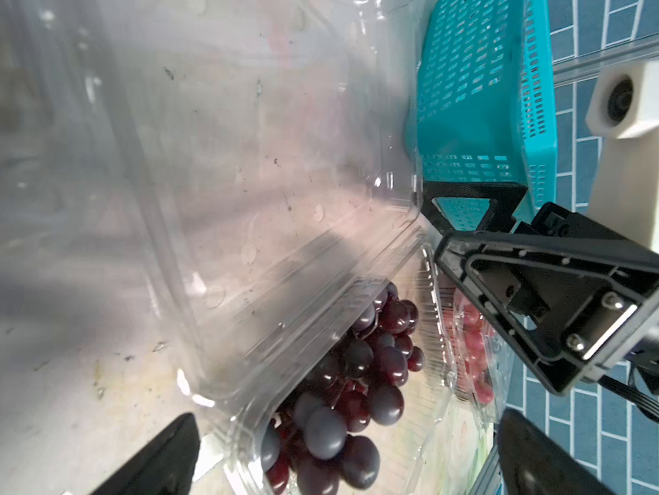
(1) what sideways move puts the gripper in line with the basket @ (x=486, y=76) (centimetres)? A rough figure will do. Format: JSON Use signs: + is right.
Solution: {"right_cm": 11}
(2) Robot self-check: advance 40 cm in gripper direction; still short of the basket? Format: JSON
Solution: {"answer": false}
